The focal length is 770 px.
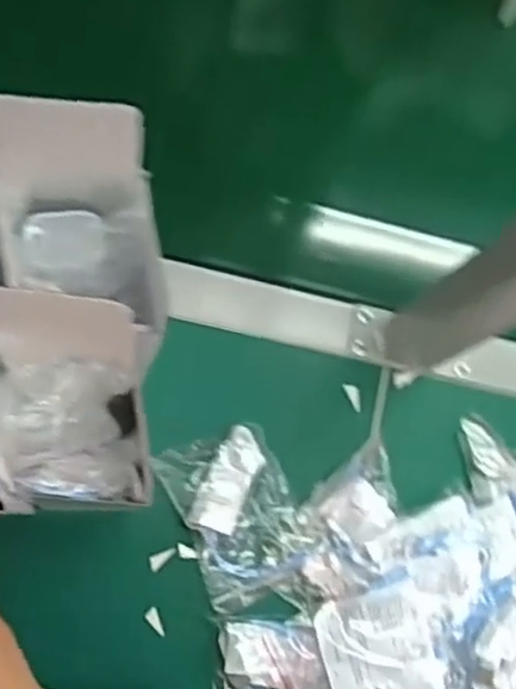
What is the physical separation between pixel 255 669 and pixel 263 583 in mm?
63

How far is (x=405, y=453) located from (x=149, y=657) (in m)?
0.25

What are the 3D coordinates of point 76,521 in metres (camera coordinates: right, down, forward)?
(-0.132, 0.129, 0.547)

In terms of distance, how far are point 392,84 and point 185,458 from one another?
523mm

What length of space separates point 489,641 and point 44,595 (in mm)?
329

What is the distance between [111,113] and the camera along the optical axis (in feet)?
1.17

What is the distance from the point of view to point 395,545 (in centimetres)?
55.0

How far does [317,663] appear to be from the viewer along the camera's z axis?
529mm

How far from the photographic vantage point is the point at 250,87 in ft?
3.03

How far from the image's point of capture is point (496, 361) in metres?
0.65

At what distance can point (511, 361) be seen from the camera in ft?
2.12

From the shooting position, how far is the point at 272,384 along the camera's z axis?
60.9 cm

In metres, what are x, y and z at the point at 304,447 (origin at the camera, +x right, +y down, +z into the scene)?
(0.036, 0.083, 0.607)

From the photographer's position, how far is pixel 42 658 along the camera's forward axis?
0.52 m

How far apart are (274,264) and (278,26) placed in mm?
358

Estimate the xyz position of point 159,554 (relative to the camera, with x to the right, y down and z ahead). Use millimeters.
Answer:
(-72, 154, 544)

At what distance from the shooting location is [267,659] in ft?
1.72

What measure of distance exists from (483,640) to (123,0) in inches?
26.18
